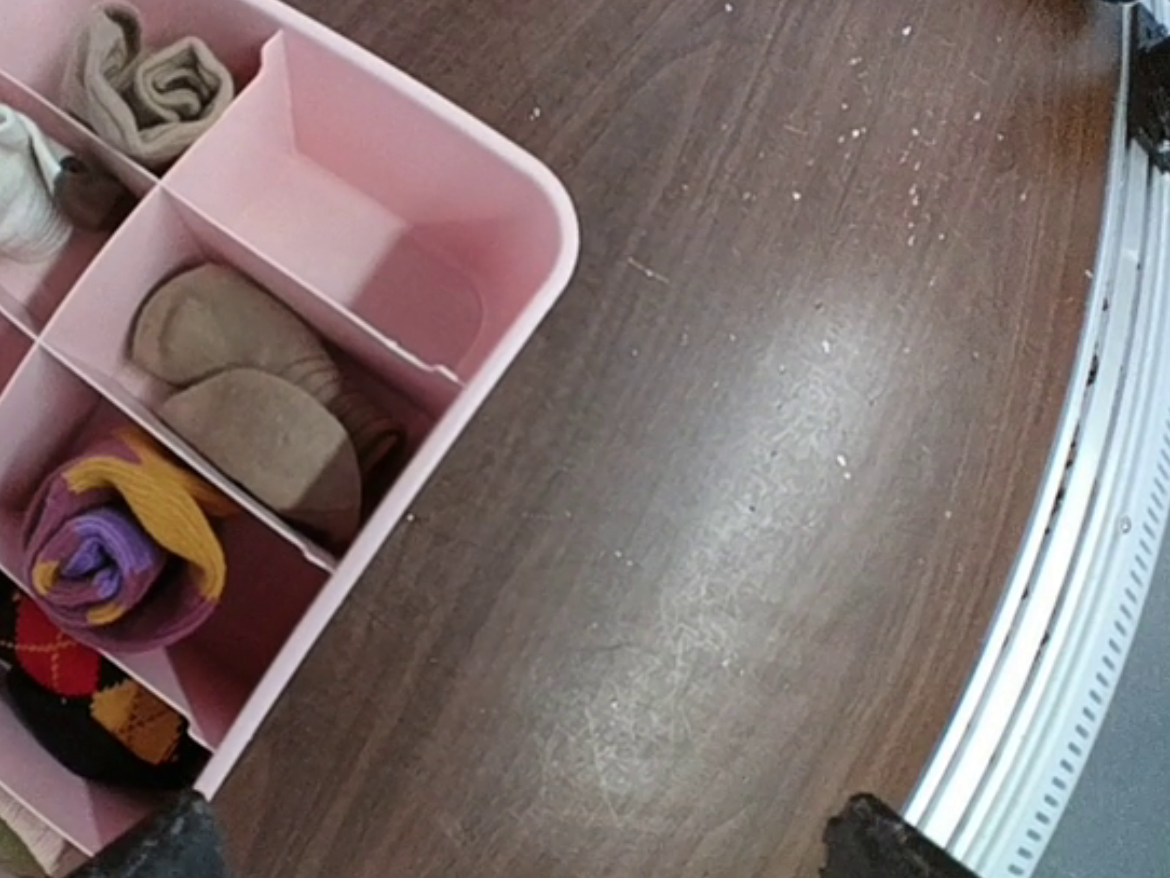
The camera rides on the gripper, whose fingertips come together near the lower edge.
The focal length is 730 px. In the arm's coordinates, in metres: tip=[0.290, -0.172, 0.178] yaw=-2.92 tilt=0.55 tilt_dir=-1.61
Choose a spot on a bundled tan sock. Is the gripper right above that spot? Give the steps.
Bundled tan sock: pixel (255, 426)
Where the gripper would land: (454, 661)
Gap right in the picture ≈ -0.063 m
Gap up in the picture ≈ 0.078 m
Picture right, in the arm's axes = (cos(yaw), sin(yaw)) = (cos(-2.92), sin(-2.92)) = (-0.976, -0.220)
Picture up, in the arm's axes = (-sin(yaw), cos(yaw)) = (0.220, -0.976)
Move = gap right × picture right + gap up × picture up = -0.063 × (-0.976, -0.220) + 0.078 × (0.220, -0.976) = (0.079, -0.062) m
Target = tip + move = (0.290, -0.172) + (0.079, -0.062) = (0.369, -0.234) m
Distance to move = √(0.079² + (-0.062)²) = 0.100 m
Lined up (within 0.02 m)? 0.100 ≥ 0.02, so no
